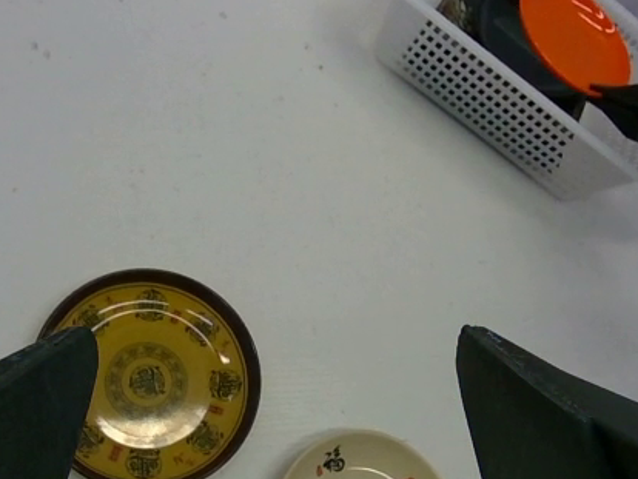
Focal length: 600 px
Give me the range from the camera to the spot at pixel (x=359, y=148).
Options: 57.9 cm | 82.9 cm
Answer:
57.9 cm
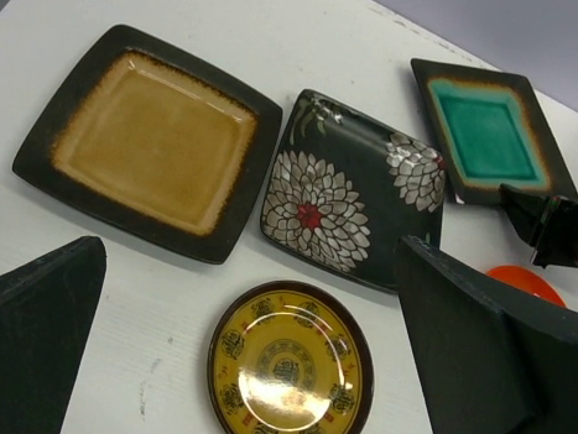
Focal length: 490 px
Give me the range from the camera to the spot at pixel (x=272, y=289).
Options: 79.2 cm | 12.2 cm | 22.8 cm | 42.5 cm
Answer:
42.5 cm
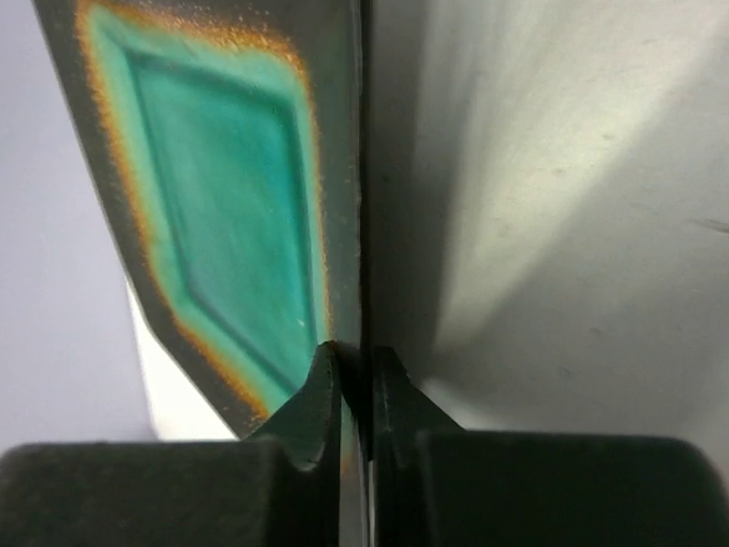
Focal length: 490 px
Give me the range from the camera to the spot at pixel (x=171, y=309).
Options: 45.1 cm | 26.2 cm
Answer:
26.2 cm
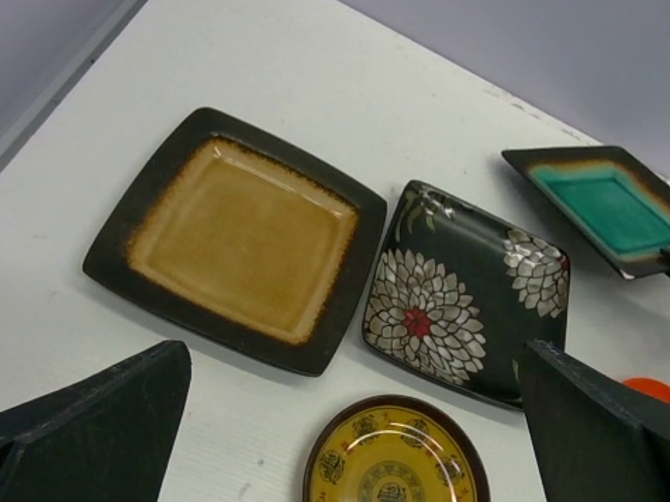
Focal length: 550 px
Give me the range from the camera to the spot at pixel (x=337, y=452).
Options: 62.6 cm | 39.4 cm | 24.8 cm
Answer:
39.4 cm
